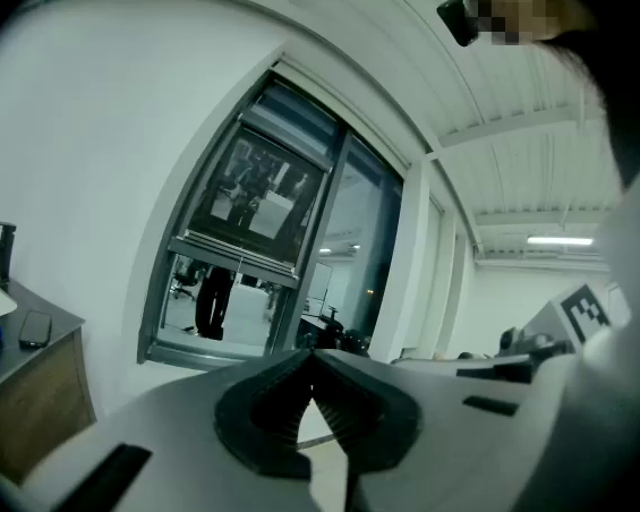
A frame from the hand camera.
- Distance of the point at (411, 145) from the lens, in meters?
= 1.451
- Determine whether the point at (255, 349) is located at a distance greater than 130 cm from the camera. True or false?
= false
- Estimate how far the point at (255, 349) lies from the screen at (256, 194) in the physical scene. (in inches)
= 39.5
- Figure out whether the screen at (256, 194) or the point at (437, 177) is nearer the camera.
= screen at (256, 194)
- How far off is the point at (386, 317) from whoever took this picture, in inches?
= 54.3
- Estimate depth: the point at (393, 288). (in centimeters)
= 143.0
